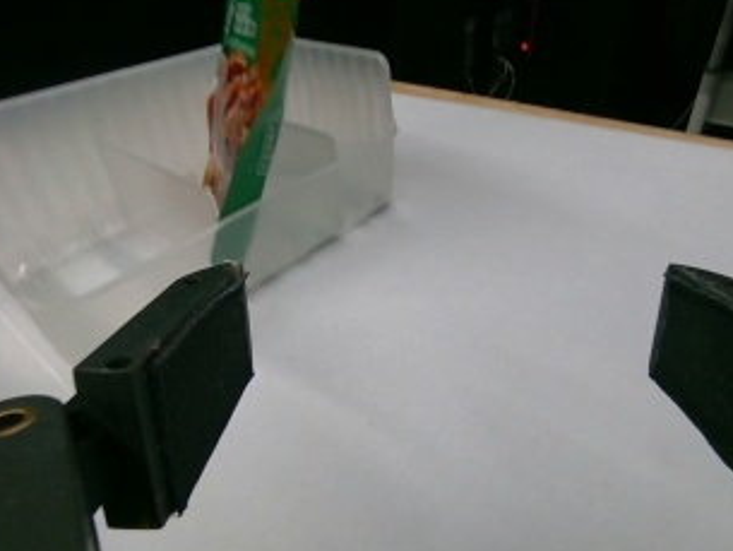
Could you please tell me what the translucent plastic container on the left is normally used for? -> Storing or organizing items
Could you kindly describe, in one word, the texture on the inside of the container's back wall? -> Ribbed
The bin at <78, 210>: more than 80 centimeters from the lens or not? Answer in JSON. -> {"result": false}
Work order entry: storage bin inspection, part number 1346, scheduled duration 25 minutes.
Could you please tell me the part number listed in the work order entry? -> The part number listed is 1346.
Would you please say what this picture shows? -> Two dark gripper fingers are open above a white surface, beside a translucent plastic bin with a green and orange package standing in it.
